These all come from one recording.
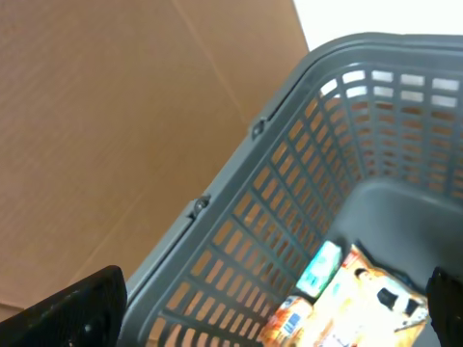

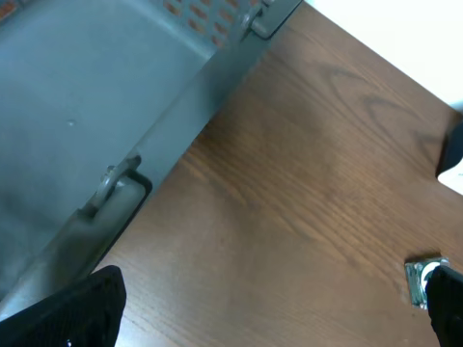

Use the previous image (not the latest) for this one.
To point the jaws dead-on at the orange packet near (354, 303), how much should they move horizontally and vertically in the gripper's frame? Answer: 10.1 centimeters right, 24.4 centimeters down.
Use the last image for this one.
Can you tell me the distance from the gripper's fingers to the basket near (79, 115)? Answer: 37.4 centimeters.
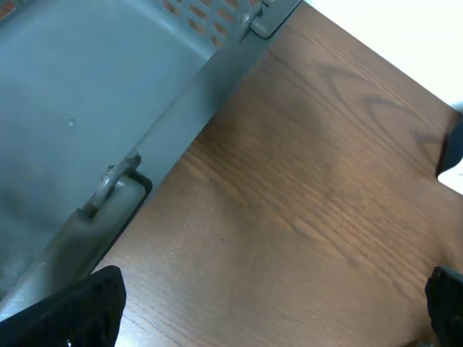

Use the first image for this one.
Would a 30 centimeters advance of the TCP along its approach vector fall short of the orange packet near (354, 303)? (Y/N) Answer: N.
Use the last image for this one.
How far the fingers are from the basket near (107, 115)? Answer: 36.5 centimeters.
